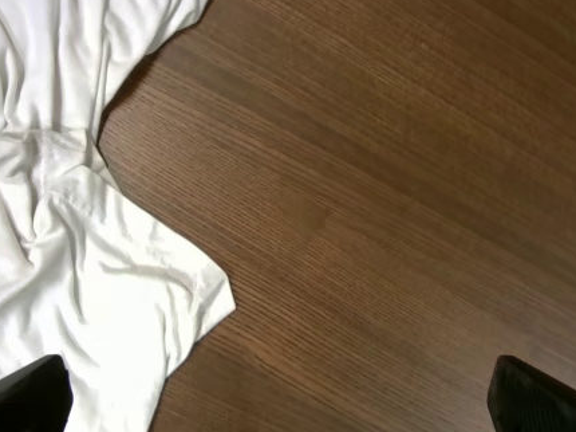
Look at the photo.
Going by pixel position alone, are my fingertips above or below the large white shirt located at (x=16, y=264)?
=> below
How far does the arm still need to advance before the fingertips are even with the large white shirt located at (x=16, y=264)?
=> 0.115 metres
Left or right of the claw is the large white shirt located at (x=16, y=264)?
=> left
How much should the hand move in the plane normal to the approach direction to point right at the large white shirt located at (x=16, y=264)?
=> left 0.133 metres, down 0.042 metres
